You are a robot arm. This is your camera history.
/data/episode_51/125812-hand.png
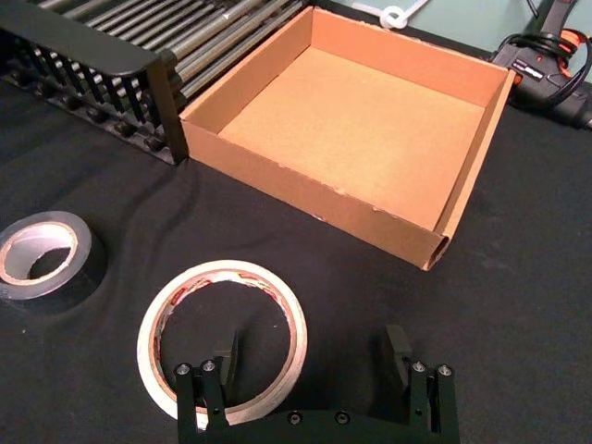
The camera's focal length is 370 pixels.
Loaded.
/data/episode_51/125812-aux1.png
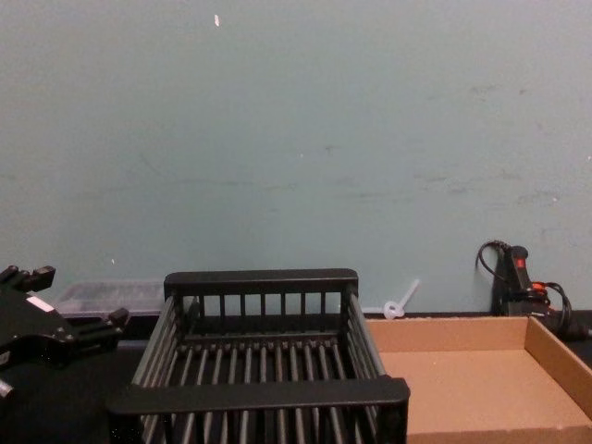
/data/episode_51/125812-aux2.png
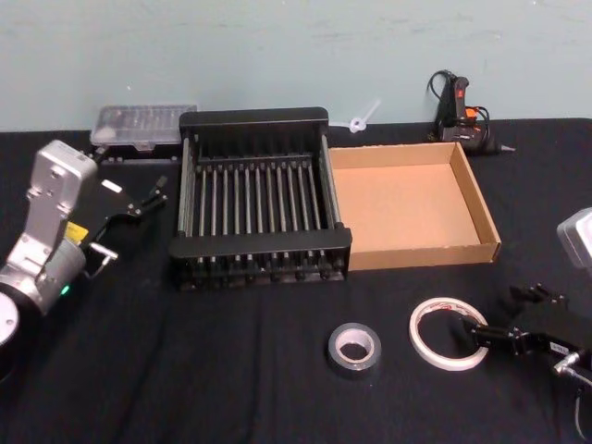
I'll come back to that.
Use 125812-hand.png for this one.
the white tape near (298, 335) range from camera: 8.1 inches
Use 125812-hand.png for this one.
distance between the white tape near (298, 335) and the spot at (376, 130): 7.5 inches
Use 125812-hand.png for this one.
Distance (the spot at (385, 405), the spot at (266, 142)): 8.3 inches
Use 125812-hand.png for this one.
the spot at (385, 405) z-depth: 7.5 inches
